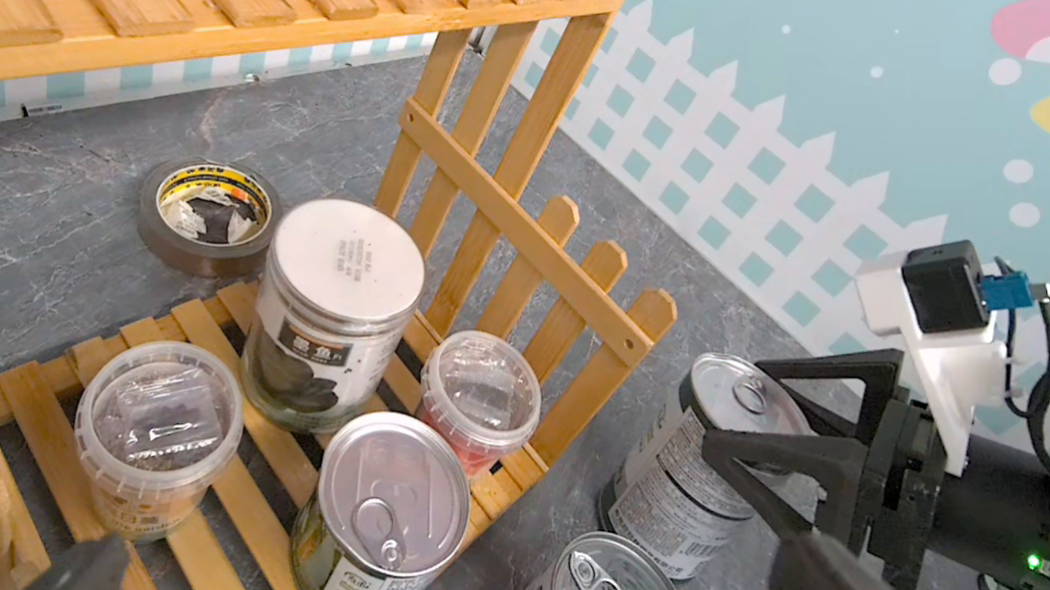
narrower than 200 millimeters, the white-lidded jar located at 161,410?
Answer:
Yes.
how far away is the white-lidded jar located at 161,410 from the camera in this shot
Measure in millimetres.
Answer:
Approx. 301 millimeters.
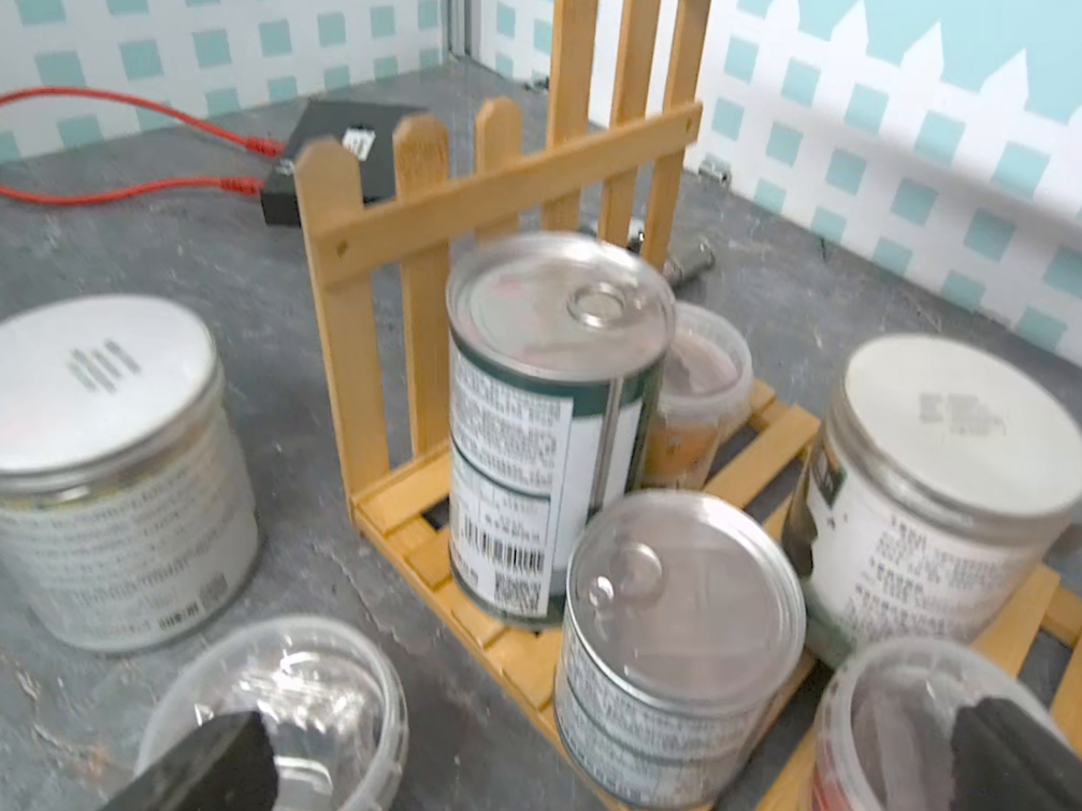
narrower than 100 millimeters, the silver tin located at 556,306?
Answer:
Yes.
how far away is the silver tin located at 556,306 from the camera in this shot
Measure in millimetres.
Answer:
Approx. 237 millimeters.
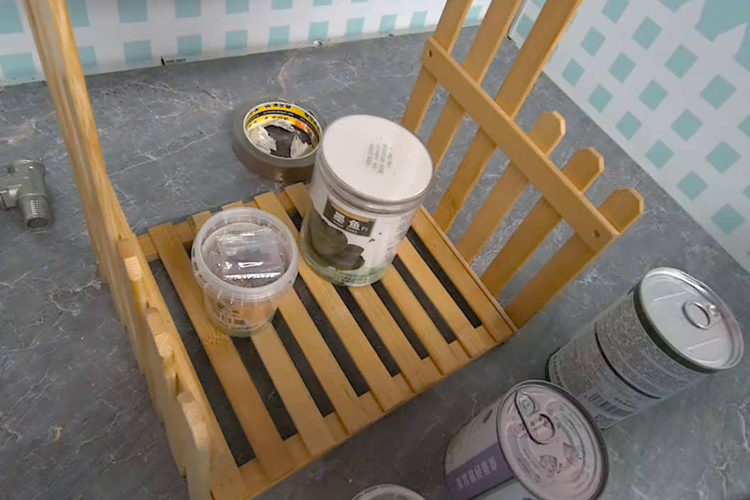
how far away is the tin located at 524,463 from the camera in this shot
Measure in millimetres.
Answer:
Approx. 282 millimeters.
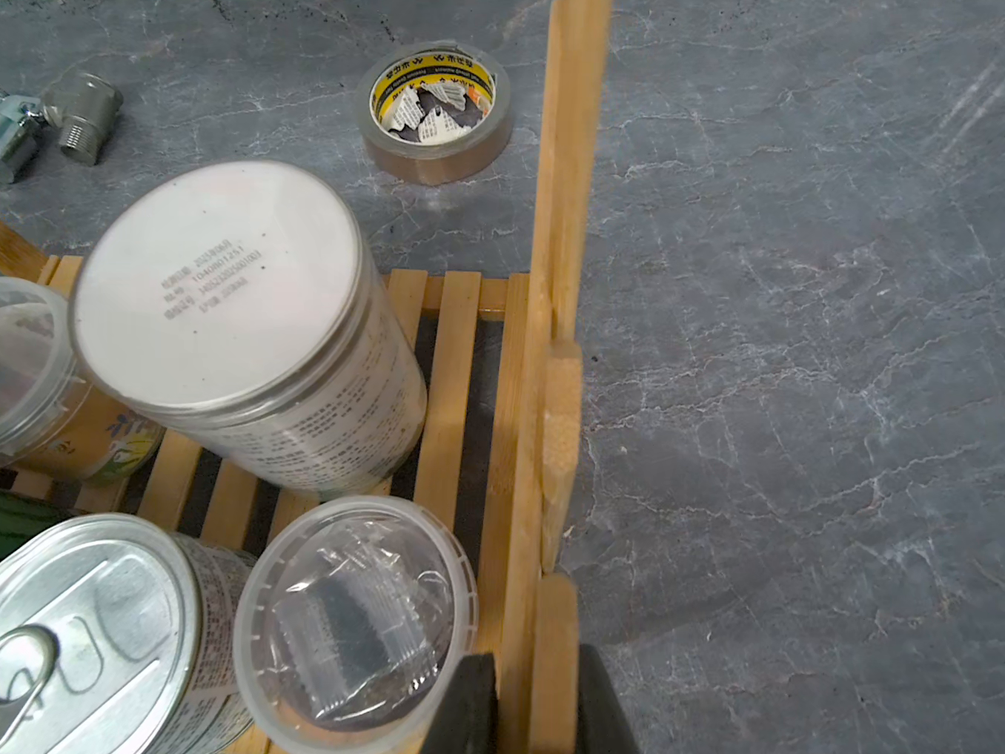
how far away is the metal tap fitting located at 82,100 from the camera in this shot
Measure in millimetres.
Answer:
Approx. 326 millimeters.
